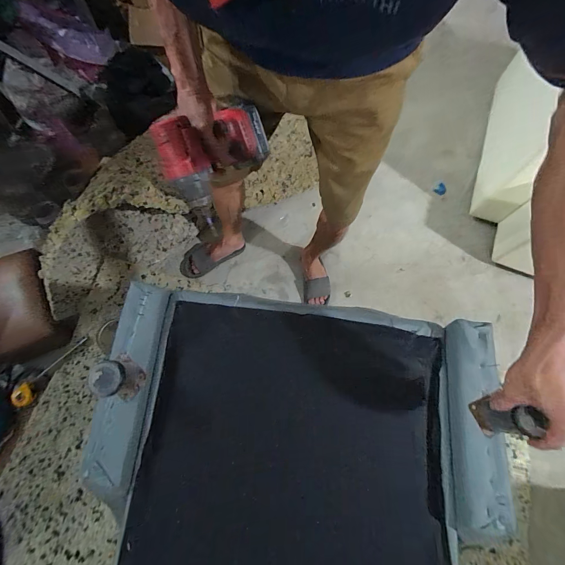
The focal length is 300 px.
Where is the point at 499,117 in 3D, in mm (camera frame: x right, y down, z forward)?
(966, -733, 1354)

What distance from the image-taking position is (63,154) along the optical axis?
127.6 cm

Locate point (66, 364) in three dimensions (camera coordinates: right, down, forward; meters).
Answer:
(-0.764, 0.291, 1.075)

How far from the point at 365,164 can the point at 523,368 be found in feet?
1.49

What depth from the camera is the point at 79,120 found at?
1235 mm

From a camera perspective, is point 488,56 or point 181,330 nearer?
point 181,330

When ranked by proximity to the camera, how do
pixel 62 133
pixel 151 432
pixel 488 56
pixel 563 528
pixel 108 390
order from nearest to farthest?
1. pixel 108 390
2. pixel 151 432
3. pixel 563 528
4. pixel 62 133
5. pixel 488 56

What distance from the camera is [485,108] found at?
148.2cm

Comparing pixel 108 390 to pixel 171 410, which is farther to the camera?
pixel 171 410

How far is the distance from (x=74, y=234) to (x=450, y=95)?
1735 millimetres

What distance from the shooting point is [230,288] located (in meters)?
1.23

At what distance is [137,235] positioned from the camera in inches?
43.41

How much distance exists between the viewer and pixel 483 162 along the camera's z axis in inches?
55.04

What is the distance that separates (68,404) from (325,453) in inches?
37.58

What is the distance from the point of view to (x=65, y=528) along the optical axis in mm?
936

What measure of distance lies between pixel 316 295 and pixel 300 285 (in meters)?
0.08

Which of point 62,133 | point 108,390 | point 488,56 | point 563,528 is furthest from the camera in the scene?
point 488,56

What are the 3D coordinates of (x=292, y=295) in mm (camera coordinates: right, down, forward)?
(42, 53, 1221)

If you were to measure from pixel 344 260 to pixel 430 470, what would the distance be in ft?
2.77

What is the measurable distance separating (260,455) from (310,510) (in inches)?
4.88

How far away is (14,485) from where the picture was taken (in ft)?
3.17

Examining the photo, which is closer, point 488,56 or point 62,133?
point 62,133

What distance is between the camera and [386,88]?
0.50 meters
